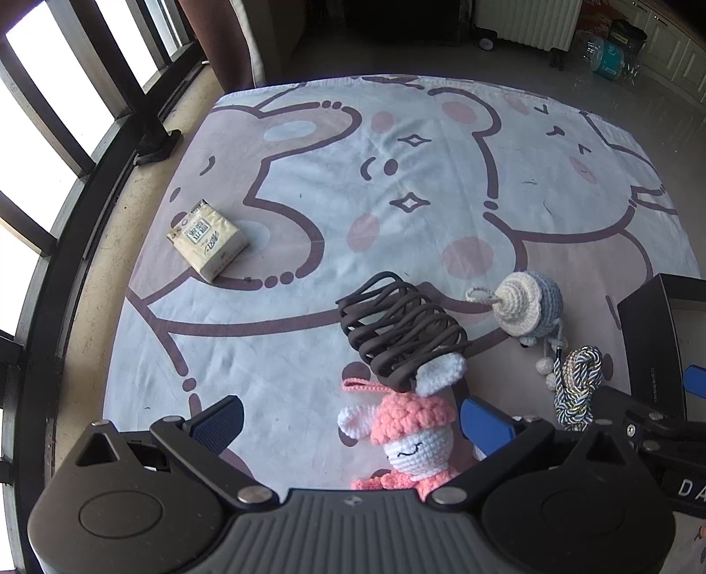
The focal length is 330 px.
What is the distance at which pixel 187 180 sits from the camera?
34.5 centimetres

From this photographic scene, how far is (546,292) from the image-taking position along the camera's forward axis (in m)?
0.203

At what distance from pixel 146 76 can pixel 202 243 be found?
0.481 meters

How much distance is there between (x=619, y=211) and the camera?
0.286m

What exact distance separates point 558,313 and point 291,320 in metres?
0.208

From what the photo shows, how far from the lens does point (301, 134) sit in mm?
349

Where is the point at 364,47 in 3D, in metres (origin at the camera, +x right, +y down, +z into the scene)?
(0.032, -0.835, 0.740)

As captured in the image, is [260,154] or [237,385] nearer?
[237,385]

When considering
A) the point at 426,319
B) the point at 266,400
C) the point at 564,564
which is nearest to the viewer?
the point at 564,564

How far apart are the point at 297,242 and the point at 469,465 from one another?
0.236 metres

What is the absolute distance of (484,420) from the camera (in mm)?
115

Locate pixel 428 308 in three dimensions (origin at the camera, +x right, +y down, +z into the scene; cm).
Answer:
(4.9, -0.9, 21.4)

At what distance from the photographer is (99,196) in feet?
1.067

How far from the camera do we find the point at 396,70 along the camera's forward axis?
677 mm

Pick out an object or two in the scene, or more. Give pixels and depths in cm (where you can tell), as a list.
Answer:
- dark coiled cord (401, 329)
- tissue pack (207, 238): 27.4 cm
- window railing (66, 146)
- cartoon-print sheet (397, 176): 30.9 cm

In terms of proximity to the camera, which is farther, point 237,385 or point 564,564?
point 237,385

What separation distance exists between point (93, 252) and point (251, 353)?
38.2 cm

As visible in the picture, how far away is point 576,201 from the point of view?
0.954 feet
